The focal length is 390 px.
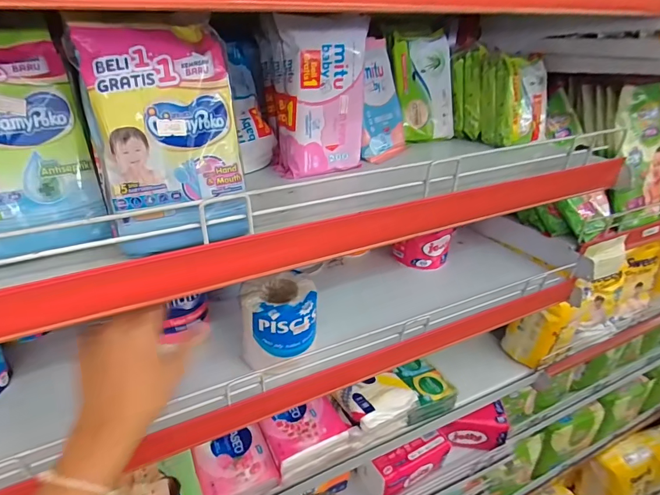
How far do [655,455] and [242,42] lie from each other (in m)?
1.711

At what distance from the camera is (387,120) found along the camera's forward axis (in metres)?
0.600

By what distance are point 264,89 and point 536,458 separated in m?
1.137

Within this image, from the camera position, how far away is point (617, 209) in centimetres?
72.1

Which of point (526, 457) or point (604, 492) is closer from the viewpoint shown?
point (526, 457)

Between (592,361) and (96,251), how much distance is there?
1124 millimetres

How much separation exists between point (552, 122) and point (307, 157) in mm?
478

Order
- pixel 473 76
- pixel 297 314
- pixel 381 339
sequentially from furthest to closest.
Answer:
pixel 473 76 > pixel 381 339 > pixel 297 314

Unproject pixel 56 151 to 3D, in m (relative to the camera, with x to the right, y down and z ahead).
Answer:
(-0.220, -0.077, 0.297)

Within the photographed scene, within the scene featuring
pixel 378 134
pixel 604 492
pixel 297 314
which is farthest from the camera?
pixel 604 492

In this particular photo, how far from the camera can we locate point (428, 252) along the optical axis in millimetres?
677

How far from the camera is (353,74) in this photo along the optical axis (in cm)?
47.4

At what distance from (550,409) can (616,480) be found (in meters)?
0.565

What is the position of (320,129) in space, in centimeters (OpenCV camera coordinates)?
(-1.4, -14.5, 48.1)

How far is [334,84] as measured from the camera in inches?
18.37

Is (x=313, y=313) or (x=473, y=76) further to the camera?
(x=473, y=76)

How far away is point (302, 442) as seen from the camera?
0.556 meters

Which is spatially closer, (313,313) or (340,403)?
(313,313)

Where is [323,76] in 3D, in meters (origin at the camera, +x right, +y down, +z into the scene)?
(-0.010, -0.199, 0.456)

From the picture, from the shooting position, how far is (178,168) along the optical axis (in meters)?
0.302

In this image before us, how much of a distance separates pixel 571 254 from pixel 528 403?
42.5 centimetres

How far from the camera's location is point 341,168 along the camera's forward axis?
1.691 feet

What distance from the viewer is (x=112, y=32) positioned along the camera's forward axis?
0.265 metres
